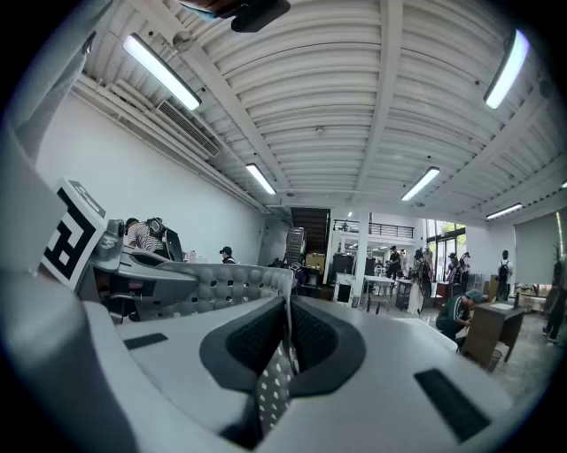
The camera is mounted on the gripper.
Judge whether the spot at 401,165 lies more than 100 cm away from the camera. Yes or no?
yes
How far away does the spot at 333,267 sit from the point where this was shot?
375 cm
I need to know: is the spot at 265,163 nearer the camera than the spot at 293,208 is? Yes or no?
yes
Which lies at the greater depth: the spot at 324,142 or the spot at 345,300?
the spot at 345,300
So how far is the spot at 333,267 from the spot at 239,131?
397 cm
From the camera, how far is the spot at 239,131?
183 cm
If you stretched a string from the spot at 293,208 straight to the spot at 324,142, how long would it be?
287 cm
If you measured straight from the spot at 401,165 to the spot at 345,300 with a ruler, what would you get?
310 cm
